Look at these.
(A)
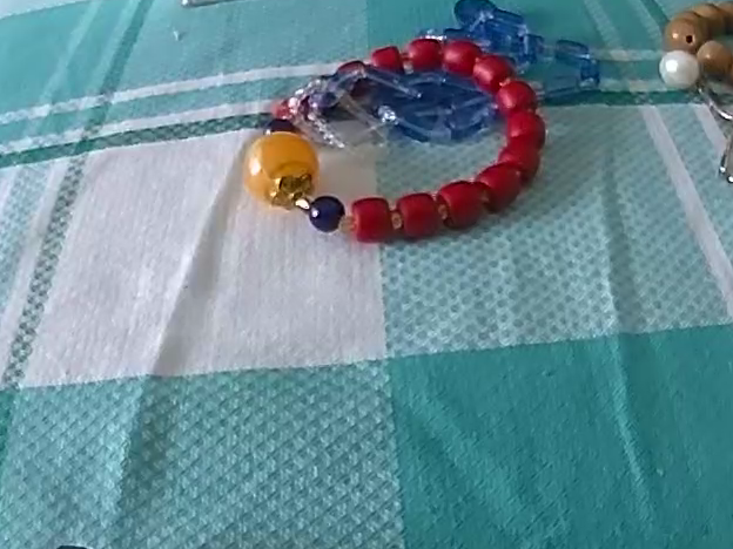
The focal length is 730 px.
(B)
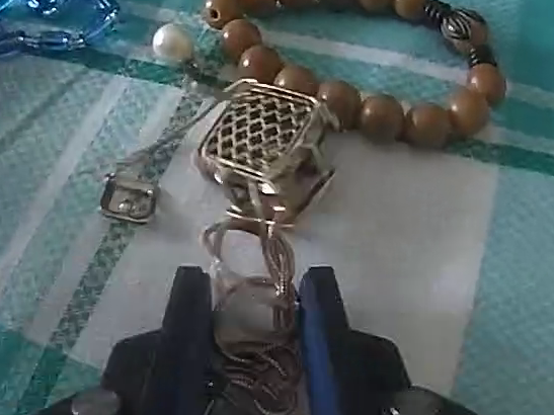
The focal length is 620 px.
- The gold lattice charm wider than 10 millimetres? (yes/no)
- Yes
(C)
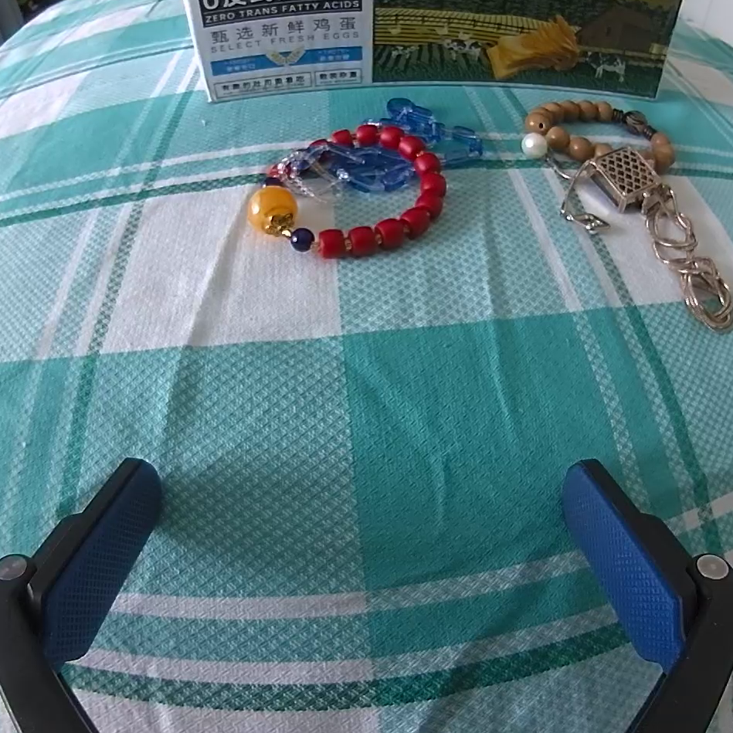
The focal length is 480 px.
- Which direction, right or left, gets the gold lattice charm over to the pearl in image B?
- Left
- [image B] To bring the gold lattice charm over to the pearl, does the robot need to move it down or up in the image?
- Up
